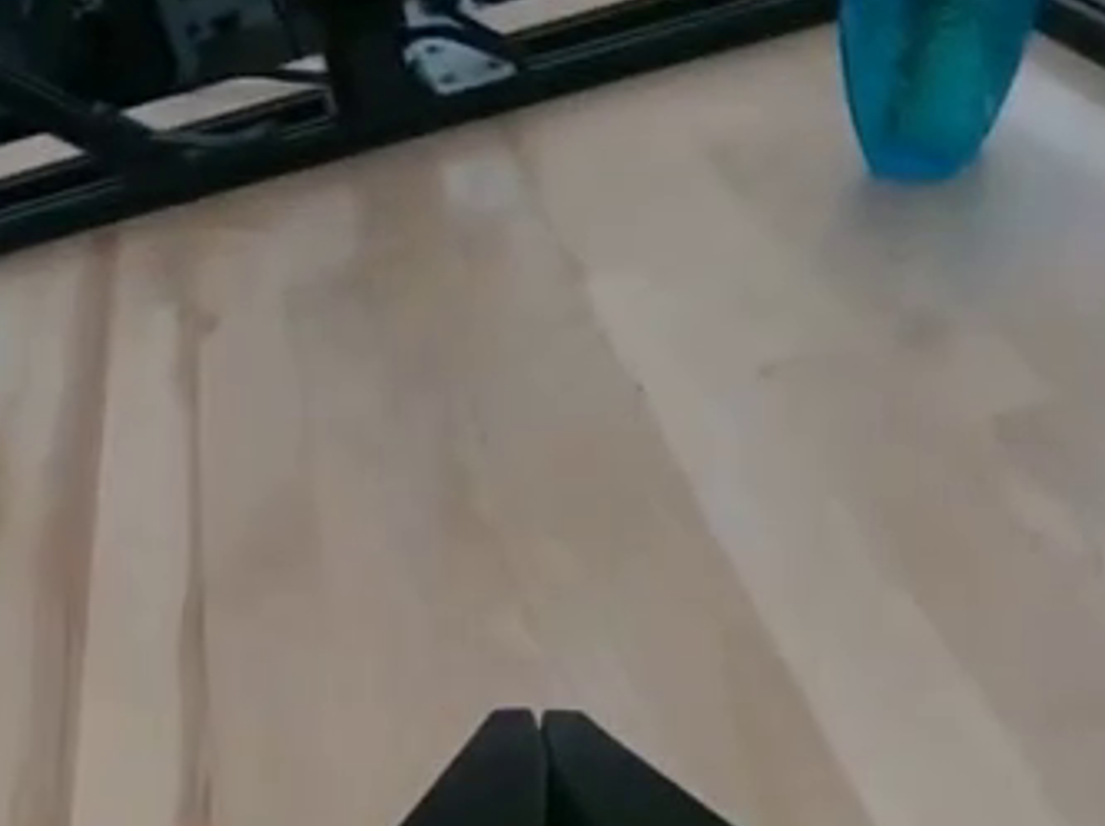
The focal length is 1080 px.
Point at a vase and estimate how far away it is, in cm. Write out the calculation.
Location: (937, 24)
Edges: (844, 71), (1017, 71)
Apparent span = 1017 - 844 = 173 px
True span ≈ 7.6 cm
Depth = focal length · true span / apparent span = 1080 · 7.6 / 173 = 47.4 cm
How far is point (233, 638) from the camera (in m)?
0.395
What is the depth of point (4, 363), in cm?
57.4
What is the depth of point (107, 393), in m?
0.532
